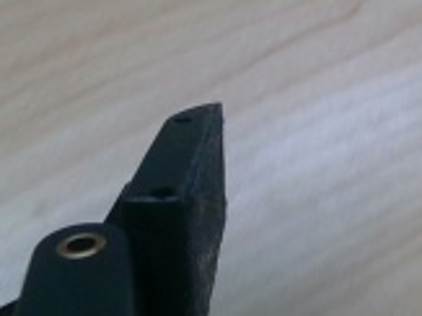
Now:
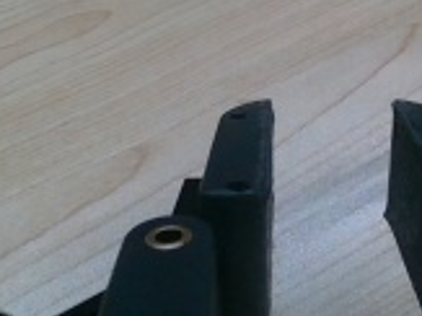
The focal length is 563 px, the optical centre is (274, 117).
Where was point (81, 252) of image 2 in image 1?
[392, 17]
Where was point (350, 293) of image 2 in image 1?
out of view
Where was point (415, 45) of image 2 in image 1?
out of view
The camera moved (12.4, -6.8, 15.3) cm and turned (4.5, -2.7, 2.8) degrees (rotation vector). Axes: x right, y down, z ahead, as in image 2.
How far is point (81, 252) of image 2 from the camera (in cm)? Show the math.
Same point in image 1: (392, 17)
Lens distortion: small
With the camera's turn undone = (392, 17) rotated by (-4.5, 2.7, -2.8) degrees = (415, 55)
Parallax in x = 415 - 81 = 334 px
Pixels from centre = 415 - 274 = 141 px
Depth = (focal length * move right - pixels from centre * move ahead) / parallax = (563 * 12.4 - 141 * 15.3) / 334 = (6981.2 - 2157.3) / 334 = 4823.9 / 334 = 14.4 cm
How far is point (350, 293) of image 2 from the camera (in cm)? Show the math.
Same point in image 1: out of view, so can't triangulate
Estimated depth ≈ 14.0 cm
